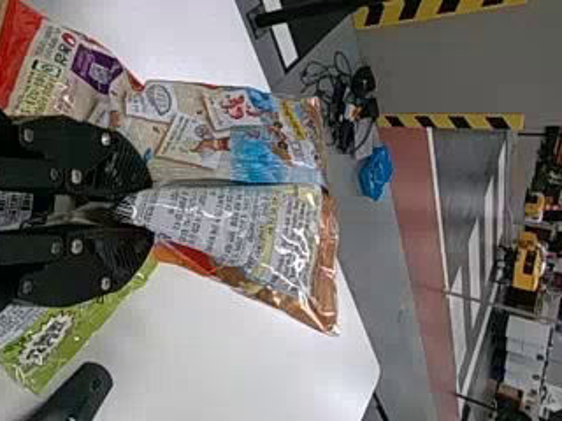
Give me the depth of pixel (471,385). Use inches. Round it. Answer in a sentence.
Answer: The camera is separated from pixel (471,385) by 281 inches.
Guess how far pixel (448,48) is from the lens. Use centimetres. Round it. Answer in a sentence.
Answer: The distance from the camera to pixel (448,48) is 188 centimetres.
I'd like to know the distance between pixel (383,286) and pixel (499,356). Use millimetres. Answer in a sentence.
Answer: The segment joining pixel (383,286) and pixel (499,356) has a length of 8143 millimetres.
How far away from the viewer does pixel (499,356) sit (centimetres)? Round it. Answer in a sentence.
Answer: Seen from the camera, pixel (499,356) lies at a depth of 927 centimetres.
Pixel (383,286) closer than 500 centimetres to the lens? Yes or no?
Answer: Yes
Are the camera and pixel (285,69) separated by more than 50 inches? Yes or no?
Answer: Yes
